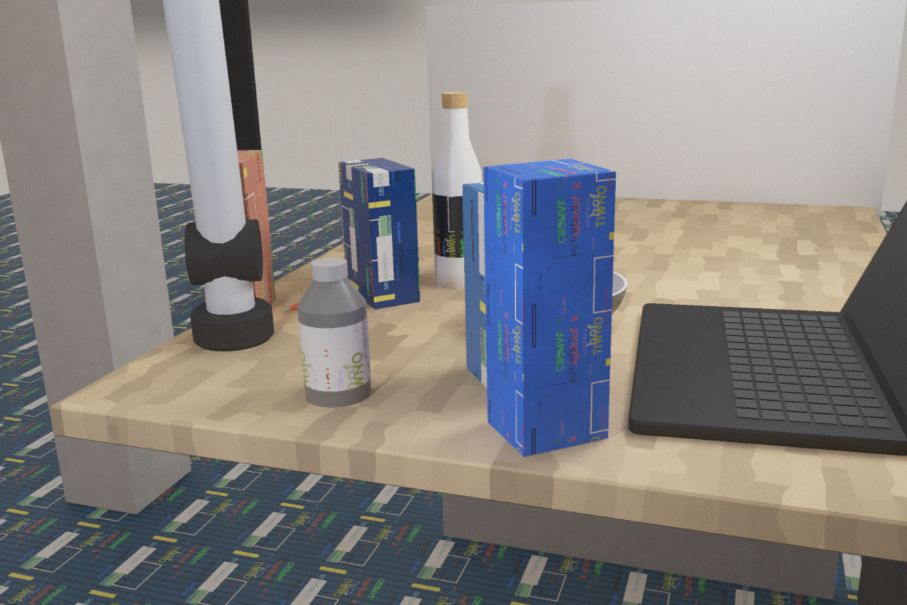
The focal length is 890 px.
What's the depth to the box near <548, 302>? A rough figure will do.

The distance between the lens and the box near <548, 302> is 64 cm.

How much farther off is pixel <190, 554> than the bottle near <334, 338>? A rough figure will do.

The difference in camera distance, pixel <190, 554> minus the bottle near <334, 338>, is 114 cm.

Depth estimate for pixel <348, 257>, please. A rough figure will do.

The camera is separated from pixel <348, 257> by 107 cm.

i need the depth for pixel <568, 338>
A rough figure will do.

The camera sees pixel <568, 338> at a depth of 66 cm.

